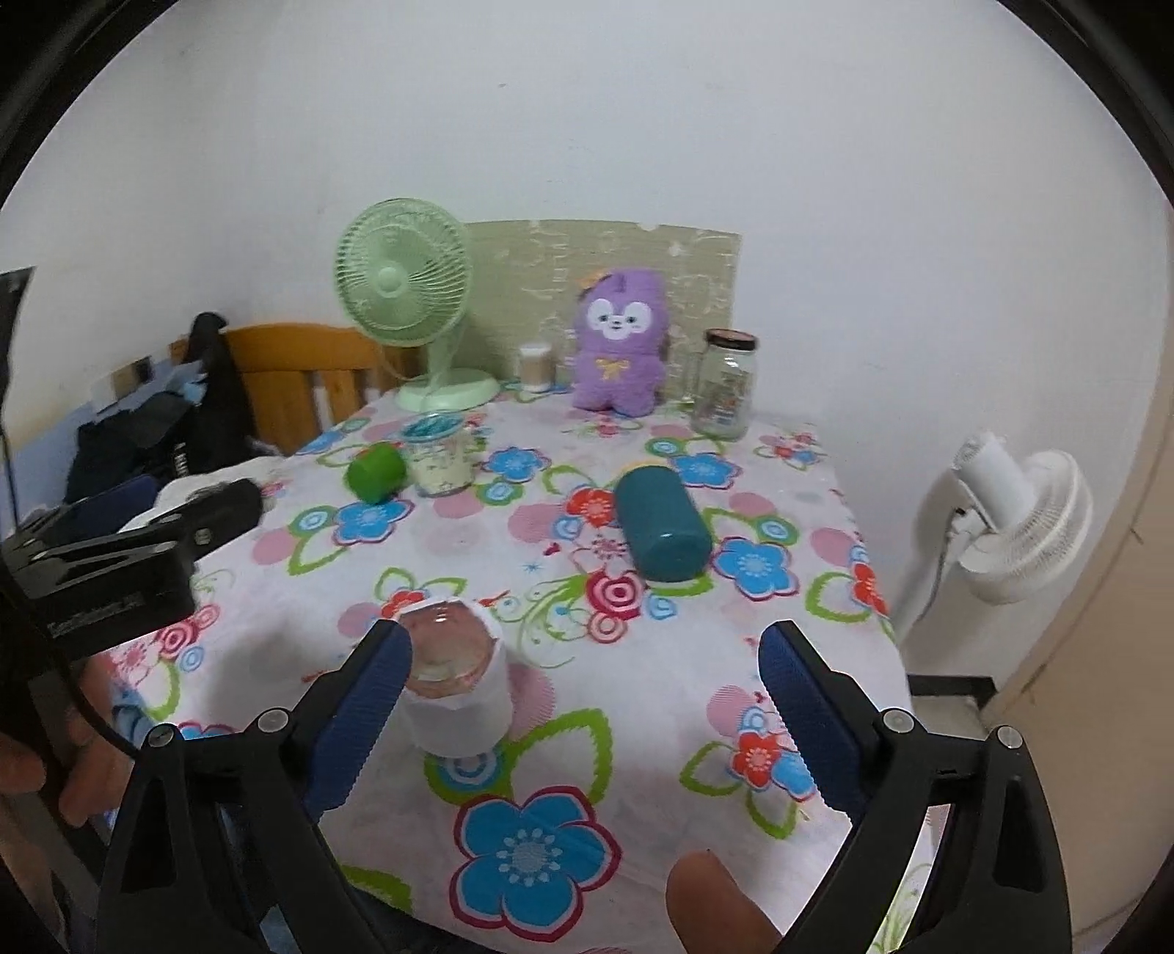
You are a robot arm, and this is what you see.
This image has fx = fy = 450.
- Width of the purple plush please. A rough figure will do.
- Somewhere near 0.12 m.
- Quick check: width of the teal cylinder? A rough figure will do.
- About 0.06 m across.
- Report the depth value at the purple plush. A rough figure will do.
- It's 0.60 m away.
